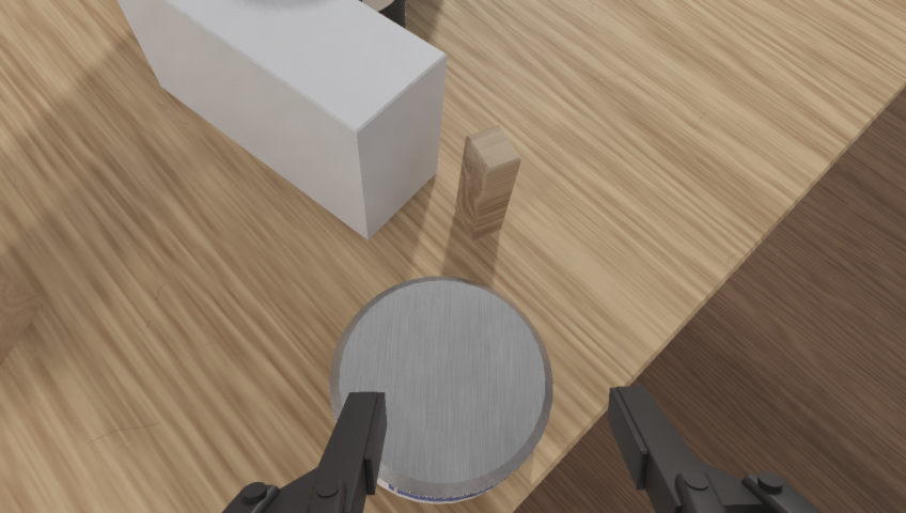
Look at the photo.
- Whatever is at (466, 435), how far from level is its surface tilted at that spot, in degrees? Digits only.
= 0
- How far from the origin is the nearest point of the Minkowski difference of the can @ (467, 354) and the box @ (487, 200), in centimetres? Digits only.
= 3.6
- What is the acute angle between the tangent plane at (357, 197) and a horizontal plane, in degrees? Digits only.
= 90
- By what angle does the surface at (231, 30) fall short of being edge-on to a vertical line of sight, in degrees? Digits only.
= 90
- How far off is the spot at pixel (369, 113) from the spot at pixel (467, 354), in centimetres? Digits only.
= 9.7
